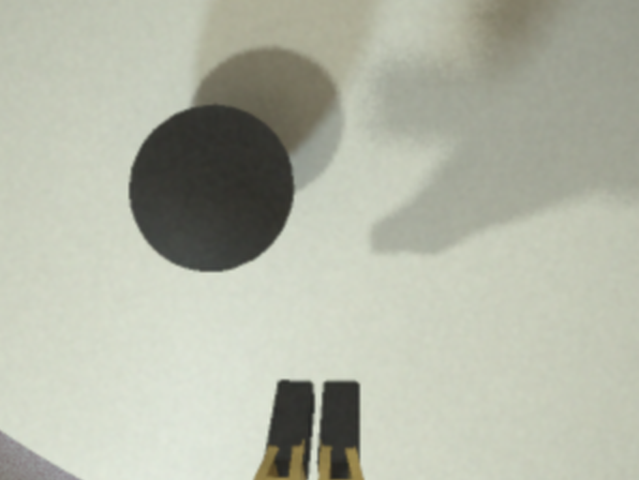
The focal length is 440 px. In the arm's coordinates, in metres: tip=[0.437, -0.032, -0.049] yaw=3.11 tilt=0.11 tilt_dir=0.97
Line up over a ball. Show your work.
Ball: pixel (211, 187)
Going straight down, the gripper lands at: (336, 276)
Offset right in the picture ≈ -0.021 m
Offset up in the picture ≈ 0.054 m
Picture right, in the arm's axes = (cos(yaw), sin(yaw)) = (cos(3.11), sin(3.11)) = (-1.000, 0.032)
Picture up, in the arm's axes = (-sin(yaw), cos(yaw)) = (-0.032, -1.000)
Move = offset right × picture right + offset up × picture up = -0.021 × (-1.000, 0.032) + 0.054 × (-0.032, -1.000) = (0.019, -0.055) m
Target = tip + move = (0.437, -0.032) + (0.019, -0.055) = (0.456, -0.087) m
Length of the move = √(0.019² + (-0.055)²) = 0.058 m
Already lined up (within 0.02 m)? 0.058 ≥ 0.02, so no
